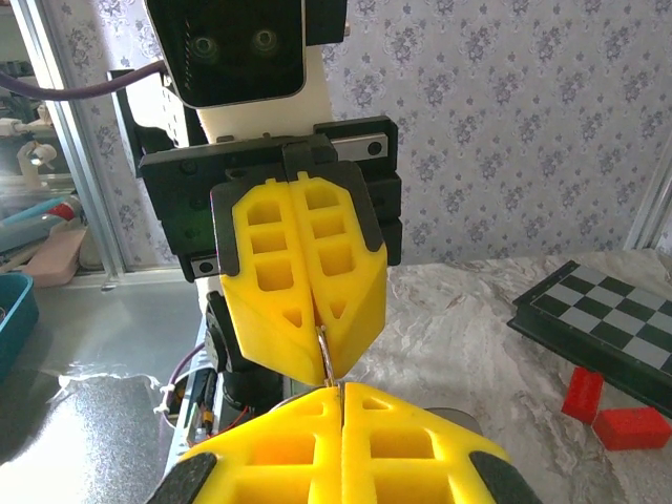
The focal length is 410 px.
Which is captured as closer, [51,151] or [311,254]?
[311,254]

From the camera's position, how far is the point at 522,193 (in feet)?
2.506

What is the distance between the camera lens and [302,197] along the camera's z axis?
0.445 feet

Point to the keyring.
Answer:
[328, 357]

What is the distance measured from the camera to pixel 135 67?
58.5cm

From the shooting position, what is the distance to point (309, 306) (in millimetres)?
113

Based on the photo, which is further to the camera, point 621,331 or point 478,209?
point 478,209

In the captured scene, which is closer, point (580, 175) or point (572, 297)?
point (572, 297)

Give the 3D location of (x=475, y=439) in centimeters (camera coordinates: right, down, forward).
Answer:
(2.3, 3.1, 6.8)

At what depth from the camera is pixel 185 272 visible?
0.180 metres

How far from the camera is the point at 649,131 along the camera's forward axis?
732mm

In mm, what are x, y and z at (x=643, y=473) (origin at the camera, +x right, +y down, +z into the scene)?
(304, 219, 405)

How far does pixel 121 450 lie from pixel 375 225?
44.1cm

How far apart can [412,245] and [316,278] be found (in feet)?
2.252

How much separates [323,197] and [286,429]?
3.34 inches

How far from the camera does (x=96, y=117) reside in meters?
0.612

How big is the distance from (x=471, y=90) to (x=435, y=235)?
0.263 metres

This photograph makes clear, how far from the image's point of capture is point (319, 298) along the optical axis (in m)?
0.114
